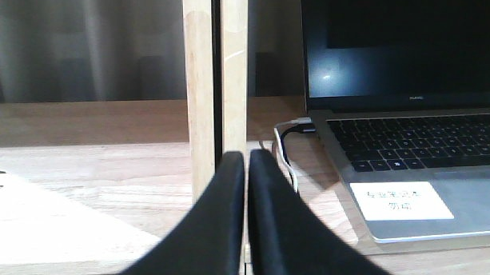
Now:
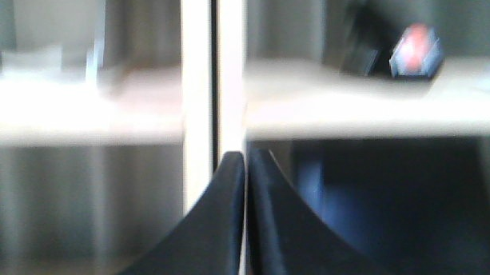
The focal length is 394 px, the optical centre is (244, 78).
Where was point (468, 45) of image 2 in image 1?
out of view
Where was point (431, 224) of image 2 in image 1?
[446, 57]
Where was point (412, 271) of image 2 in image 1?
[423, 104]
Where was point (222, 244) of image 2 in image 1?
on the gripper
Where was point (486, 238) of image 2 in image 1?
out of view
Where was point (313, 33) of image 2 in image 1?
out of view
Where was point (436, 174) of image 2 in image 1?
[456, 6]
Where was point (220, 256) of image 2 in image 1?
on the gripper
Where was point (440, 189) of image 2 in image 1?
[458, 22]
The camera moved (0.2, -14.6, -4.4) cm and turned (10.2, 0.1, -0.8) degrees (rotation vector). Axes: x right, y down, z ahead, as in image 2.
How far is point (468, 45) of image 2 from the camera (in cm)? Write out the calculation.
In image 1: out of view, so can't triangulate
Estimated depth ≈ 69.3 cm
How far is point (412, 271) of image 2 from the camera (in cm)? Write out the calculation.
In image 1: (423, 104)
Lens distortion: small
With the camera's turn undone = (423, 104) rotated by (-10.2, -0.1, 0.8) degrees = (426, 179)
Parallax in y = 179 − 271 = -92 px
Pixels from centre = 179 − 78 = 101 px
Depth = (focal length × move down − pixels from centre × move ahead) / parallax = (394 × (-14.6) − 101 × (-4.4)) / (-92) = (-5752.4 − (-444.4)) / (-92) = -5308 / (-92) = 57.7 cm
